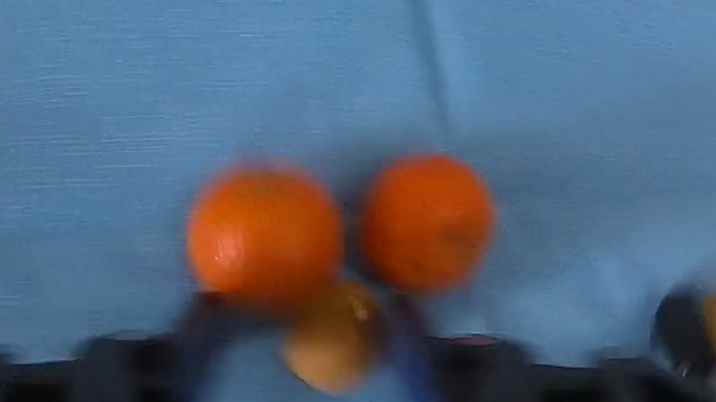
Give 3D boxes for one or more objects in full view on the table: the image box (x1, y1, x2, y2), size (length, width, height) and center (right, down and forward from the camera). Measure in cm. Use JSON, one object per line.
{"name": "orange fruit", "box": [282, 281, 381, 394], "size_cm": [2.6, 2.1, 1.9], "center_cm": [-0.7, 3.4, 15.8]}
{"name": "orange fruit", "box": [361, 155, 495, 293], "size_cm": [3.3, 3.2, 2.1], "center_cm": [1.7, 0.8, 17.1]}

